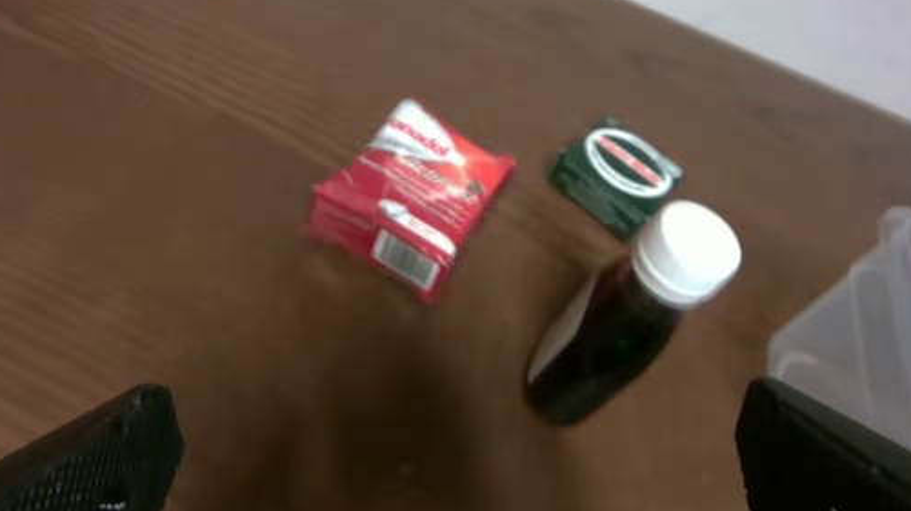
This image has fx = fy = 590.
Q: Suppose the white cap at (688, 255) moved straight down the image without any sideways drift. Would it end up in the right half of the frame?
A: yes
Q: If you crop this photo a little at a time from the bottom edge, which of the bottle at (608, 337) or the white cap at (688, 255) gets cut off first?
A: the bottle
